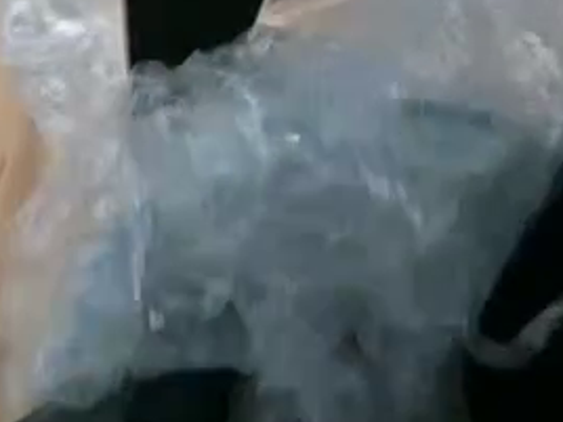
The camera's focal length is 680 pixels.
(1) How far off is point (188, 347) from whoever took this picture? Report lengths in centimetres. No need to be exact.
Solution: about 8 cm
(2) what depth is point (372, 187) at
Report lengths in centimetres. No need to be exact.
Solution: about 9 cm
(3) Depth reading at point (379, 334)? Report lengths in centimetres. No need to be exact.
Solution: about 9 cm
